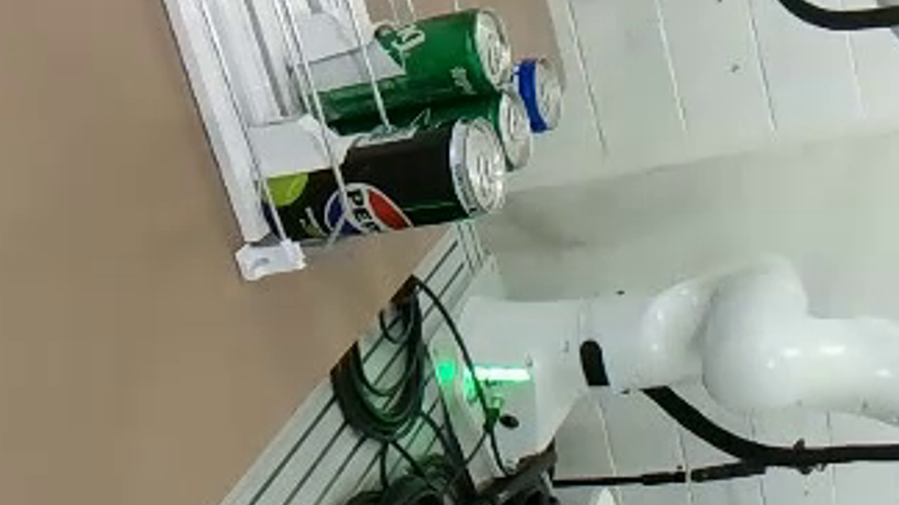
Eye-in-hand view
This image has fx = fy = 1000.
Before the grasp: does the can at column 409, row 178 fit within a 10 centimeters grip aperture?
Yes.
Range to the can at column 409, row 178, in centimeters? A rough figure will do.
About 53 centimeters.
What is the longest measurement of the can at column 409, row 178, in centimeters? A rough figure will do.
About 14 centimeters.
